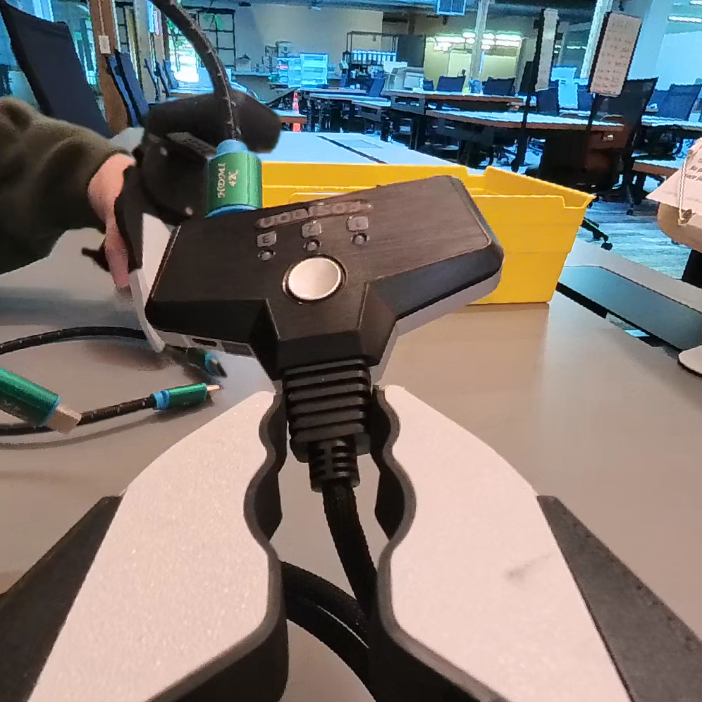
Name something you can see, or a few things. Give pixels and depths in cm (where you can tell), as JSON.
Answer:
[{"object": "black HDMI switch", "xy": [318, 254], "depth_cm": 16.0}, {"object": "grey table", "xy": [605, 488], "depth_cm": 30.2}, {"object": "yellow bin", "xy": [495, 225]}]

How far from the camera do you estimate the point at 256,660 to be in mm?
65

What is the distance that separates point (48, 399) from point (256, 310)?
0.104 meters

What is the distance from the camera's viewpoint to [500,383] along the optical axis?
41.6cm

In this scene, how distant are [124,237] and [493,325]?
1.037 feet

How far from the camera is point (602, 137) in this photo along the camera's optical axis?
3521mm

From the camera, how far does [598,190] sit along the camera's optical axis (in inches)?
150.22

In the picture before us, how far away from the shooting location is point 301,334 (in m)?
0.144

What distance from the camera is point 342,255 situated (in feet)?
0.523

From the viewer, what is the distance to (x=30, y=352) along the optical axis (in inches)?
16.30

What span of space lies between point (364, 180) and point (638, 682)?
2.231 feet

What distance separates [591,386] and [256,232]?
0.328 m

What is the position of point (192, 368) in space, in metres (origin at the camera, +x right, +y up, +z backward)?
(-0.114, -0.015, -0.404)

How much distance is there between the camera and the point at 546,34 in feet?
10.397

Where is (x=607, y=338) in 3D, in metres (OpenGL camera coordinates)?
(0.221, 0.007, -0.510)
